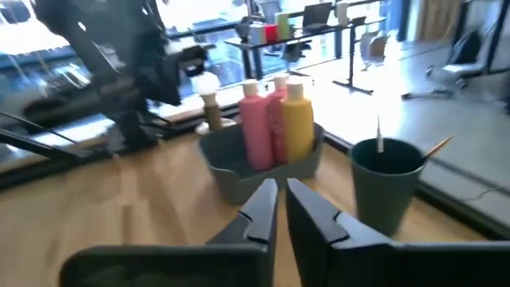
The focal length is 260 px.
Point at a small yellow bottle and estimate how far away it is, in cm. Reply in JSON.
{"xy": [296, 104], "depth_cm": 38.6}
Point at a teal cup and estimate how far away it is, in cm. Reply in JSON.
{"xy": [385, 178], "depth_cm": 26.7}
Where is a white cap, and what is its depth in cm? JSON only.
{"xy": [250, 84], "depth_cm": 41.8}
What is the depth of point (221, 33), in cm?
331.3
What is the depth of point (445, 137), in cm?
200.6
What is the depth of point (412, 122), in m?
2.266
